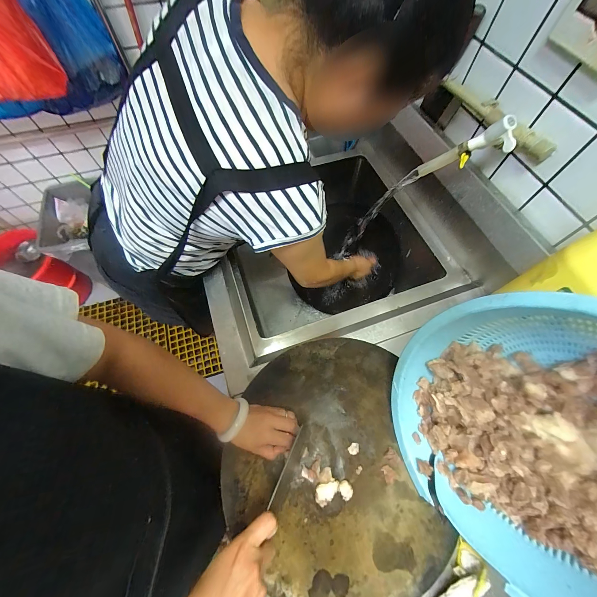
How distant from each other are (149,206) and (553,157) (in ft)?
2.329

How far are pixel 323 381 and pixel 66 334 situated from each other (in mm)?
389

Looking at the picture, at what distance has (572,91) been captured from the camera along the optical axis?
0.417 meters

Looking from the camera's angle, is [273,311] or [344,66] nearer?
[344,66]

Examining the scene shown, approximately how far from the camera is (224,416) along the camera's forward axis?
424 mm

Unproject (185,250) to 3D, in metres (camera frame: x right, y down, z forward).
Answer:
(-0.222, -0.094, 0.509)

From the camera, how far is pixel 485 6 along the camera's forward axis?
1.582ft

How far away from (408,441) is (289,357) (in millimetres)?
249

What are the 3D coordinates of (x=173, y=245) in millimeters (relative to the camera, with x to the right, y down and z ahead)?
(-236, -101, 488)

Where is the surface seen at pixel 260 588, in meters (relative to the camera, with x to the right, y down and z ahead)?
(-0.040, 0.304, 0.271)

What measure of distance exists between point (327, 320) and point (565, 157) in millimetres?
514

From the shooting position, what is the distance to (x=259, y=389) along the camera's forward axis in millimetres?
491

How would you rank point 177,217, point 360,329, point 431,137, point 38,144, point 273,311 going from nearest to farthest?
point 177,217, point 360,329, point 431,137, point 273,311, point 38,144

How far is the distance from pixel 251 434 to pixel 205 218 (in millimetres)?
352

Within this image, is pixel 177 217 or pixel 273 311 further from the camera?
pixel 273 311

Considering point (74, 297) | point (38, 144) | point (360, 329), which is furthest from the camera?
point (38, 144)

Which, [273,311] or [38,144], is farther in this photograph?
[38,144]

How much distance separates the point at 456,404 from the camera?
409mm

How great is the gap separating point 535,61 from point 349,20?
381mm

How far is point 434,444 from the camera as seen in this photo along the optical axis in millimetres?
423

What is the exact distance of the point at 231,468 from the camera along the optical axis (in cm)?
43.0

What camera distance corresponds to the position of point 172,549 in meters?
0.373

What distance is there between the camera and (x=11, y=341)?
208 millimetres
